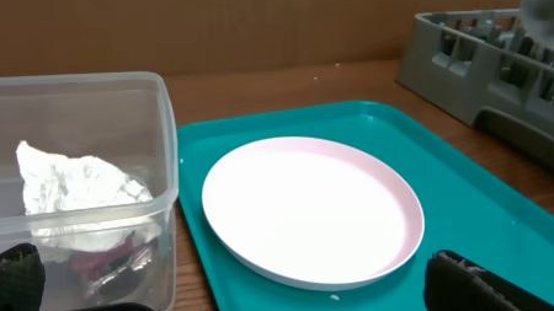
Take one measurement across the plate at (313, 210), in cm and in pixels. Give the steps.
Actual size: about 18.2 cm
Edges: (203, 186), (420, 240)
Size in pixels = sqrt((420 - 203)^2 + (240 - 186)^2) = 224 px
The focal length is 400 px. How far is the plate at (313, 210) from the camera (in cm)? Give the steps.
Depth = focal length * actual size / size in pixels = 400 * 18.2 / 224 = 32.5 cm
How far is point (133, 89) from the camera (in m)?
0.35
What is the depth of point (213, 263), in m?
0.30
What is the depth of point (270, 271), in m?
0.28
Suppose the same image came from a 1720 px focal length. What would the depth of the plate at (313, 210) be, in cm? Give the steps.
Depth = focal length * actual size / size in pixels = 1720 * 18.2 / 224 = 139.8 cm
